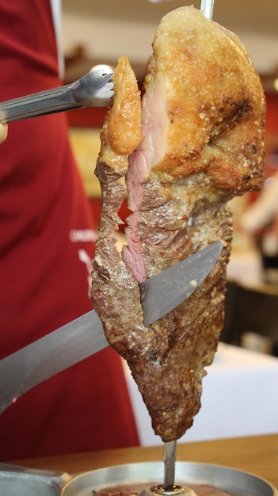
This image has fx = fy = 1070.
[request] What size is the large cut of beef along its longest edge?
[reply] about 12.7 inches
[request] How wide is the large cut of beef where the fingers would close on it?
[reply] about 4.6 inches
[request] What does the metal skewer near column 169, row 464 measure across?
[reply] about 0.3 inches
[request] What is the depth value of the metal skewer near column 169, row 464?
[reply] about 34.3 inches
